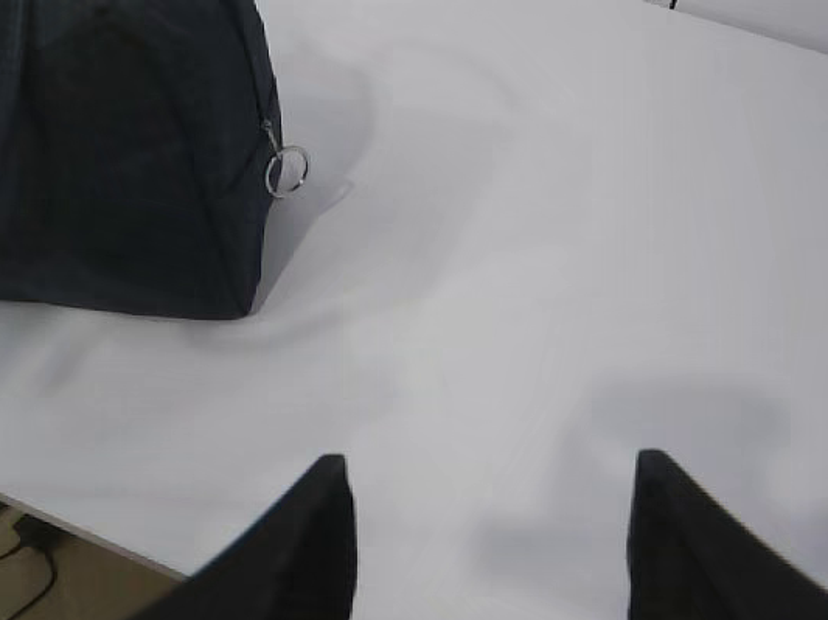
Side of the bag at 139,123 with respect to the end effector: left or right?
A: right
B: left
B
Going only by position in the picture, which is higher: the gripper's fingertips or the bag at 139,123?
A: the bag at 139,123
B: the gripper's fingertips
A
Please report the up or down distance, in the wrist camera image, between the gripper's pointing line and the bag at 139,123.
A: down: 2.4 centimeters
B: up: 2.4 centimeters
B
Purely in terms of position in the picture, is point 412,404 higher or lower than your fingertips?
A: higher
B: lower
A
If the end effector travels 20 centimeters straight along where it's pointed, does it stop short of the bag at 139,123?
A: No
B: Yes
B
